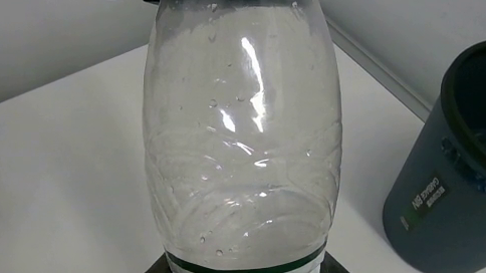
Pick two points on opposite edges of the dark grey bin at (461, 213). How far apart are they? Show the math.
Physical span ≈ 26.2 cm
Edges: (475, 45), (475, 271)
Span in the image = 271 − 45 = 226 px
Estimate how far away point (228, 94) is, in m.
0.09
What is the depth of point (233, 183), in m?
0.09
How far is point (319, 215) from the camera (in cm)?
10.2
